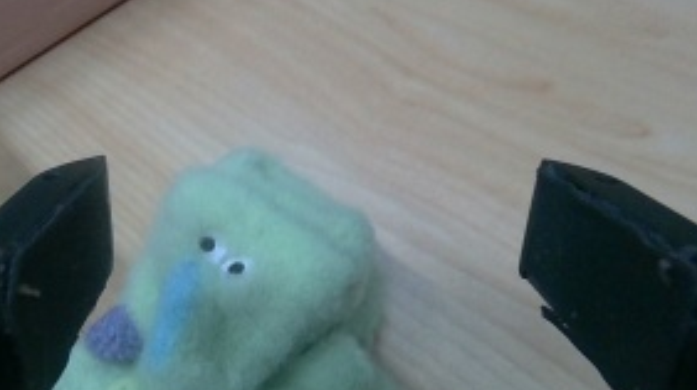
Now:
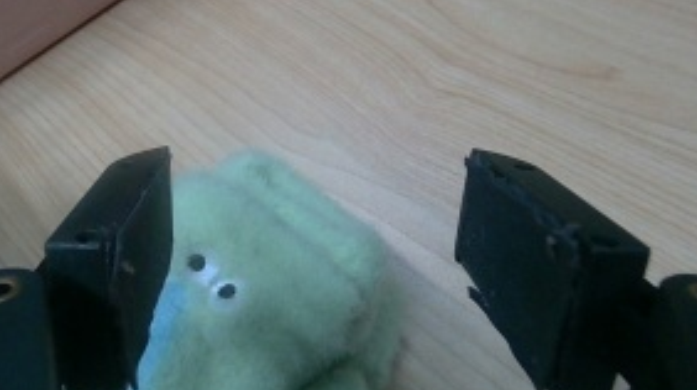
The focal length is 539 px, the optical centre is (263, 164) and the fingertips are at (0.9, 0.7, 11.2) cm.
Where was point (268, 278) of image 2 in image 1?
[273, 254]
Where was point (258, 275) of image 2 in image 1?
[264, 252]
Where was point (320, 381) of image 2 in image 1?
[319, 343]
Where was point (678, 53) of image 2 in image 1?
[598, 70]
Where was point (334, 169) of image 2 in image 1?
[313, 168]
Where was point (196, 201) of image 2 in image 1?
[203, 191]
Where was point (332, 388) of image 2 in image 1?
[329, 349]
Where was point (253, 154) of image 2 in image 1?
[249, 151]
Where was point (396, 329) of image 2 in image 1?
[377, 302]
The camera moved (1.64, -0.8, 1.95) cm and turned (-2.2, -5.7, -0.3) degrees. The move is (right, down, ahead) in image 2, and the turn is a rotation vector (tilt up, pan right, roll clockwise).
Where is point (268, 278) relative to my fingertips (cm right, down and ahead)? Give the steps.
Match in image 1: (273, 254)
Lens distortion: small
With the camera's turn undone = (273, 254) rotated by (2.2, 5.7, 0.3) degrees = (326, 234)
Disparity in x = 326 - 268 = 58 px
Pixels from centre = 326 - 263 = 63 px
Depth = (focal length * move right - pixels from centre * move ahead) / disparity = (539 * 1.64 - 63 * 1.95) / 58 = (883.96 - 122.85) / 58 = 761.11 / 58 = 13.1 cm
Right of the camera = (x - centre x) * depth / focal length = (268 - 263) * 13.1 / 539 = 0.1 cm
Down from the camera = (y - centre y) * depth / focal length = (278 - 164) * 13.1 / 539 = 2.8 cm
Offset = (right, down, depth) - fingertips = (0.1, 2.8, 13.1) - (0.9, 0.7, 11.2) = (-0.8, 2.1, 1.9) cm
If I closed now, would that point be between the fingertips? no
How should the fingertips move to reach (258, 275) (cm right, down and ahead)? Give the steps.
Match in image 1: (264, 252)
Lens distortion: small
With the camera's turn undone = (264, 252) rotated by (2.2, 5.7, 0.3) degrees = (317, 231)
Disparity in x = 317 - 258 = 59 px
Pixels from centre = 317 - 263 = 54 px
Depth = (focal length * move right - pixels from centre * move ahead) / disparity = (539 * 1.64 - 54 * 1.95) / 59 = (883.96 - 105.3) / 59 = 778.66 / 59 = 13.2 cm
Right of the camera = (x - centre x) * depth / focal length = (258 - 263) * 13.2 / 539 = -0.1 cm
Down from the camera = (y - centre y) * depth / focal length = (275 - 164) * 13.2 / 539 = 2.7 cm
Offset = (right, down, depth) - fingertips = (-0.1, 2.7, 13.2) - (0.9, 0.7, 11.2) = (-1.0, 2.0, 2.0) cm
If I closed now, would that point be between the fingertips? no
